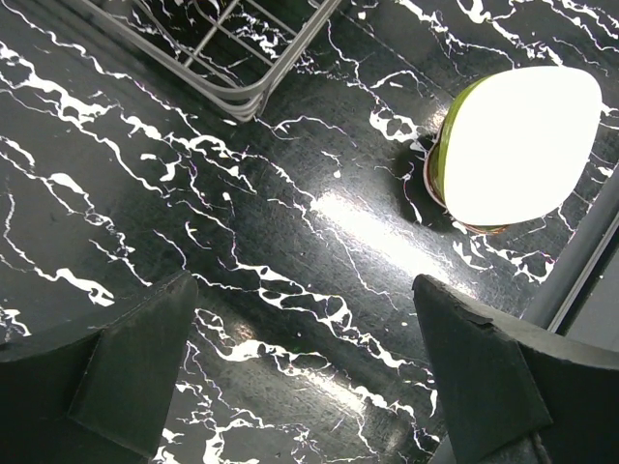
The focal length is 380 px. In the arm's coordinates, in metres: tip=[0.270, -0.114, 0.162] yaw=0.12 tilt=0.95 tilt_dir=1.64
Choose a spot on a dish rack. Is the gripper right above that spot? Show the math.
Dish rack: at (244, 33)
Where the gripper would land: (293, 275)
Error right in the image ≈ -0.043 m
Error up in the image ≈ 0.196 m
Image right, in the arm's axes = (cos(yaw), sin(yaw)) = (cos(0.12), sin(0.12)) = (0.993, 0.120)
Image up, in the arm's axes = (-sin(yaw), cos(yaw)) = (-0.120, 0.993)
Move = error right × image right + error up × image up = -0.043 × (0.993, 0.120) + 0.196 × (-0.120, 0.993) = (-0.066, 0.189) m
Target = tip + move = (0.270, -0.114) + (-0.066, 0.189) = (0.204, 0.075) m
Length of the move = √((-0.066)² + 0.189²) = 0.200 m
Lined up (within 0.02 m)? 0.200 ≥ 0.02, so no
